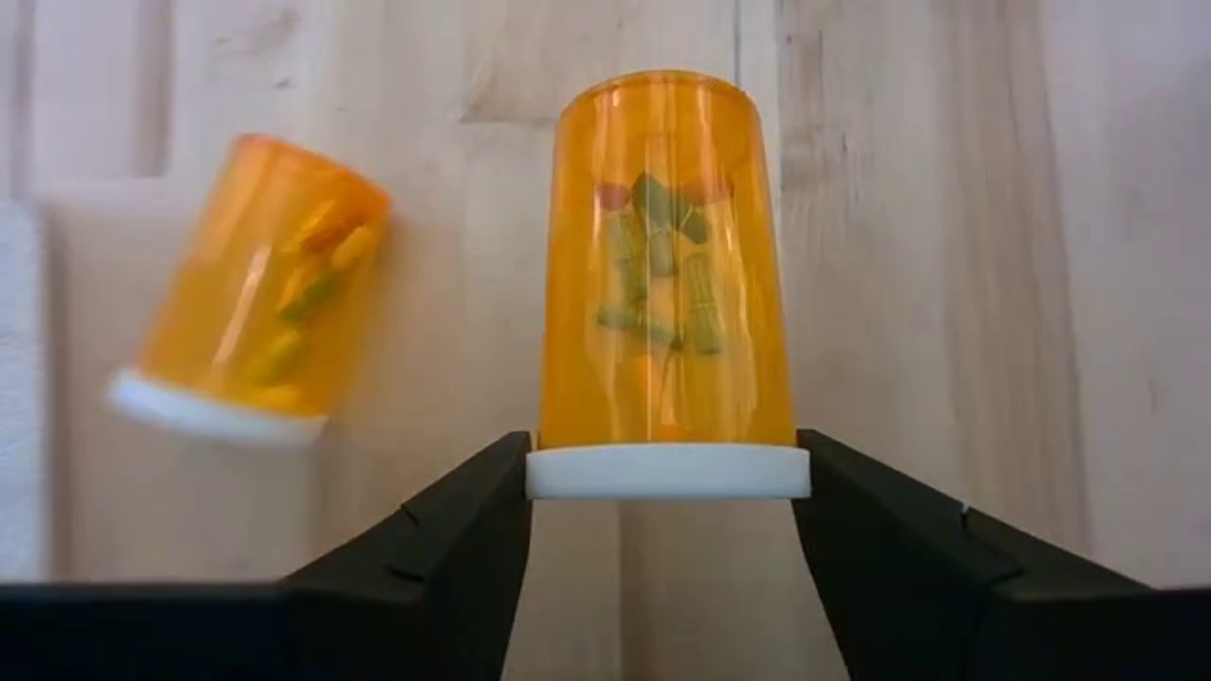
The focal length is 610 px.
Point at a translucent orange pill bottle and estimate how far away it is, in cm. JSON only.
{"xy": [237, 377], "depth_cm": 12.9}
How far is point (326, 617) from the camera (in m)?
0.041
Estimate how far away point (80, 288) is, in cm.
17.1
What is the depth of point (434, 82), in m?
0.170
